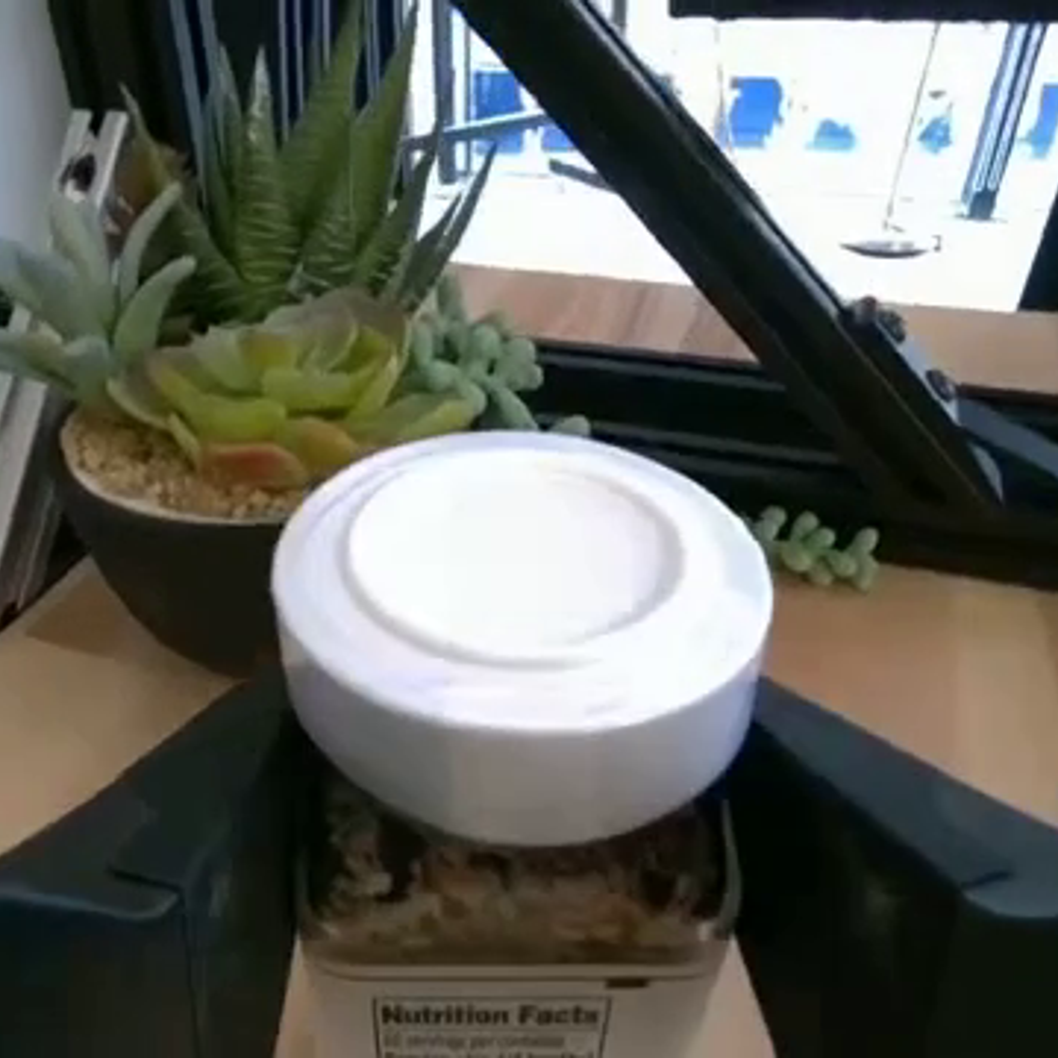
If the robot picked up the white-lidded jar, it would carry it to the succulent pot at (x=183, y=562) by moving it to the left in the frame.
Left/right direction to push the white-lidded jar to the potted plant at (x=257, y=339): left.
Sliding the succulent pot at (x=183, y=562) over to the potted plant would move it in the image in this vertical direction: up.
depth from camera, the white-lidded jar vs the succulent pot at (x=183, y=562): closer
